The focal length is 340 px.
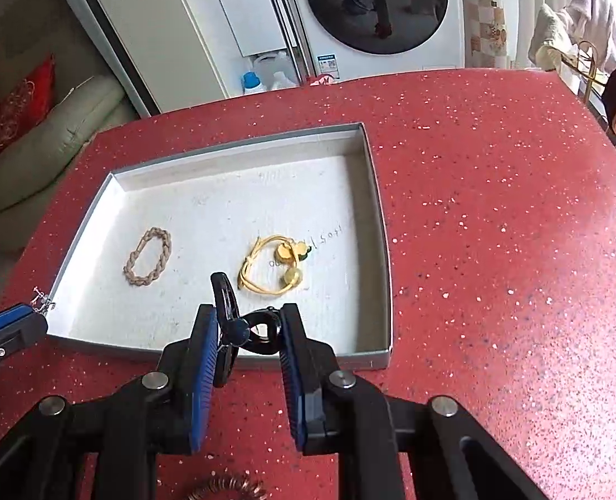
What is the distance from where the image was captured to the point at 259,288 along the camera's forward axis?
0.254 metres

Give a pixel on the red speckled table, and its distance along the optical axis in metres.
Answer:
[506, 267], 0.229 metres

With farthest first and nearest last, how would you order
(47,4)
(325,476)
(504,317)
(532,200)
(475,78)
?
(47,4) → (475,78) → (532,200) → (504,317) → (325,476)

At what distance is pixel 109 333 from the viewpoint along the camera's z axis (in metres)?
0.258

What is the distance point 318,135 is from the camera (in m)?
0.313

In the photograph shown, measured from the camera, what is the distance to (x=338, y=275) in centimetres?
25.1

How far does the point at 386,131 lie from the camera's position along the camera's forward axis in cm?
34.1

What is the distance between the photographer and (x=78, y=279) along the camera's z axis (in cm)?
28.9

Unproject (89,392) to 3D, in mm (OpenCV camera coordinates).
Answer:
(-178, 126, 228)

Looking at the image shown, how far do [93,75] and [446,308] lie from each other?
140.8cm

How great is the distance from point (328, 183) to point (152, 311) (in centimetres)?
19.1

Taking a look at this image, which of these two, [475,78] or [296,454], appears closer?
[296,454]

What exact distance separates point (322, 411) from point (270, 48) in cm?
134.4

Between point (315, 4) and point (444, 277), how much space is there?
3.627 ft

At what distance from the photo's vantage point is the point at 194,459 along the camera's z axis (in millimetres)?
191

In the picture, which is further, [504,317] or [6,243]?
[6,243]

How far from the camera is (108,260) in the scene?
1.015 feet

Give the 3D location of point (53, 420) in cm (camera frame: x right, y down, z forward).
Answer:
(-5.2, 3.8, 5.1)

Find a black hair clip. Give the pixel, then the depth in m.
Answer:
(235,323), 0.117 m
